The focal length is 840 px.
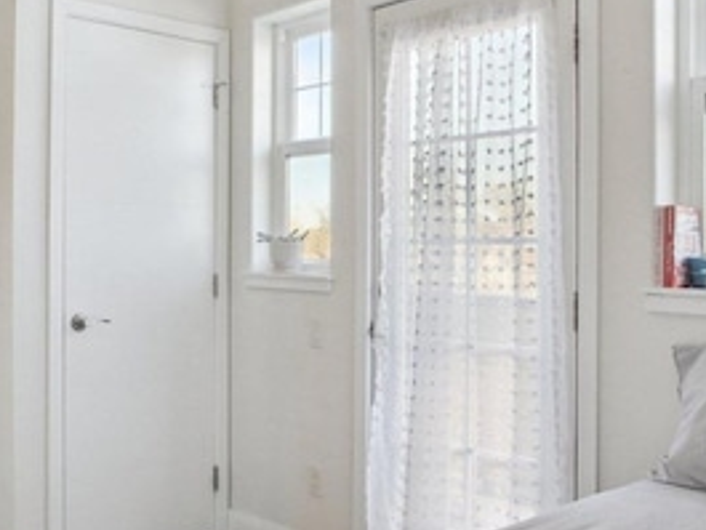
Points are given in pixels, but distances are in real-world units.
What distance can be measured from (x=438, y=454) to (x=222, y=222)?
1401 mm

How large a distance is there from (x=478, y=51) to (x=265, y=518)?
202 centimetres

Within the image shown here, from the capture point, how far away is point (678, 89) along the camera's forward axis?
247 centimetres

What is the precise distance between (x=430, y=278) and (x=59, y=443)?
153 cm

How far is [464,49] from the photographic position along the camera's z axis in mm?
2820

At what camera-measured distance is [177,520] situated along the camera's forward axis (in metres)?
3.48

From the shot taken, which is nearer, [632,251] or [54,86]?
[632,251]

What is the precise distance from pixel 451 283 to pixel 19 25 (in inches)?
71.3

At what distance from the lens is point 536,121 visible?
8.69ft

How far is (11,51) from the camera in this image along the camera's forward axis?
2.97m

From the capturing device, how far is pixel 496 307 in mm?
2750

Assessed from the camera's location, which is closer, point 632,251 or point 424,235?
point 632,251

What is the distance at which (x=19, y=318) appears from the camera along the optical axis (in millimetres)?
2989

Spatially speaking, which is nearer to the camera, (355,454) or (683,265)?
(683,265)

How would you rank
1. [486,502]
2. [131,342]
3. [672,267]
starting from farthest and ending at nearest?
[131,342] → [486,502] → [672,267]

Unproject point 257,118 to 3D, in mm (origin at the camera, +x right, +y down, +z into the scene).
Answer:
(-421, -627, 3583)

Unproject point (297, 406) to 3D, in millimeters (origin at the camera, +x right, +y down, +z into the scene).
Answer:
(-234, 567, 3361)

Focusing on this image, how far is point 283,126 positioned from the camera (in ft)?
11.9

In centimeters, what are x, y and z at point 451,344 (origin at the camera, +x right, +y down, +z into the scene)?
(31, 26, 283)

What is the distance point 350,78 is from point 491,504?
62.2 inches

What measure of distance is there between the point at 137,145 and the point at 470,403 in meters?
1.65

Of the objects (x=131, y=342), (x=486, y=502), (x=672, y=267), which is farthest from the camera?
(x=131, y=342)

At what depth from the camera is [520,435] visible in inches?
105
